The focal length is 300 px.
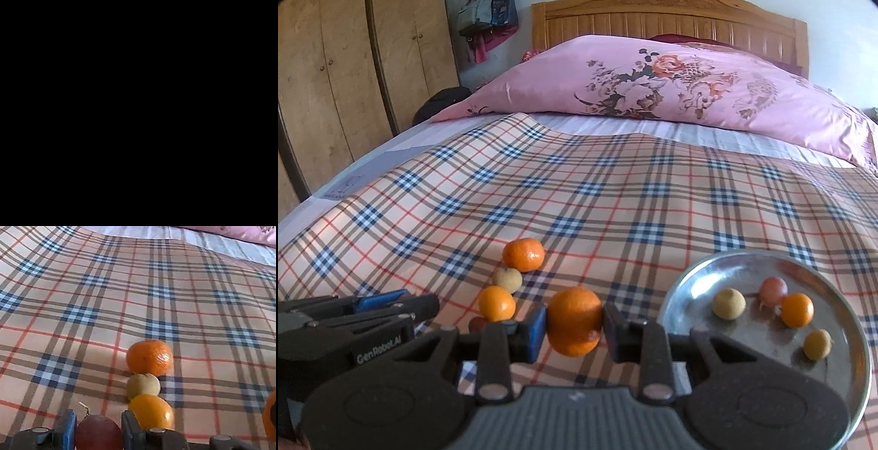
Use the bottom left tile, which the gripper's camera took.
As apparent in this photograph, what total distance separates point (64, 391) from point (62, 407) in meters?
0.02

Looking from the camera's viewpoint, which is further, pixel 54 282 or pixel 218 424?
pixel 54 282

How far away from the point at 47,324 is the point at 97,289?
11.3 cm

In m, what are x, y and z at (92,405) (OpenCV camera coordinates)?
(-0.039, 0.058, 0.250)

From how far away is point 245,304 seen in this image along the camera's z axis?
42.4 centimetres

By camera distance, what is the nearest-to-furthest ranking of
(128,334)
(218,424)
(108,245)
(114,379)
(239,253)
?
(218,424), (114,379), (128,334), (108,245), (239,253)

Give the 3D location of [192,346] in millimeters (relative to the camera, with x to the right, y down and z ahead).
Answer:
(63, 10, 336)

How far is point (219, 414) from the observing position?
256 millimetres

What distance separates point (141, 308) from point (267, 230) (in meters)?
0.61

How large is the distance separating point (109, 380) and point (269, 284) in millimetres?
363

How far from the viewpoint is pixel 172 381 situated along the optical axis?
0.28 metres

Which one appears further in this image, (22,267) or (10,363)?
(22,267)

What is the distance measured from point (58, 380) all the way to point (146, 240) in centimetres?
44.5

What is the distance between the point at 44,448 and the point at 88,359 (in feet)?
0.65

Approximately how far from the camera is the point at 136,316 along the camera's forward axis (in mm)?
371

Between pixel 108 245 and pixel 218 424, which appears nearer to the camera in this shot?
pixel 218 424

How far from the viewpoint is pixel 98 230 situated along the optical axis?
0.68m

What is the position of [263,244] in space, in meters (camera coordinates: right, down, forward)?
(0.384, -0.280, 0.810)

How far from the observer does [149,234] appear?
70.0cm

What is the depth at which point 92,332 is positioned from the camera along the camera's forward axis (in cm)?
32.7

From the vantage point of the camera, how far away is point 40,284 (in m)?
0.40

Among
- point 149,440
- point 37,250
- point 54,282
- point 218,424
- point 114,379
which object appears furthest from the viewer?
point 37,250

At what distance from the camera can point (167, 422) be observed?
21.8 cm
